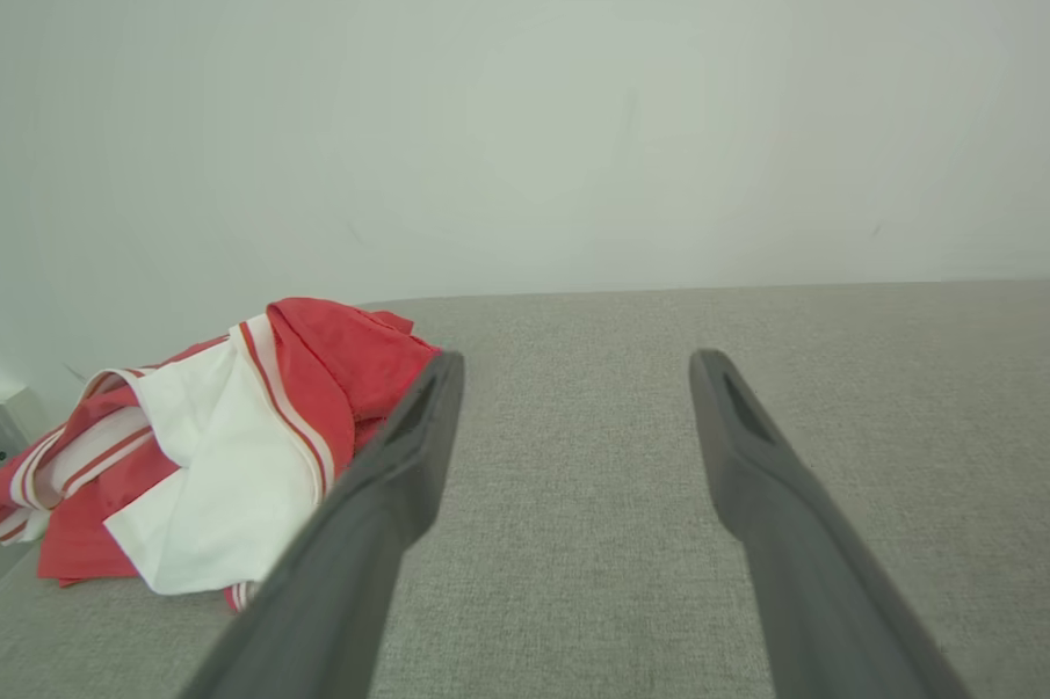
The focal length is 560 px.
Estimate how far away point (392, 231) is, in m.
0.652
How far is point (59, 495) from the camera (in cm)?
29.2
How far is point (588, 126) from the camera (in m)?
0.589
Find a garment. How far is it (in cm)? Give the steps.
Position in the image: (169, 486)
Edge pixels: (83, 579), (296, 298)
Size in the image = sqrt((296 - 83)^2 + (579 - 298)^2) = 353 px
True size: about 16.9 cm
Distance = focal length * true size / size in the image = 560 * 16.9 / 353 = 26.8 cm
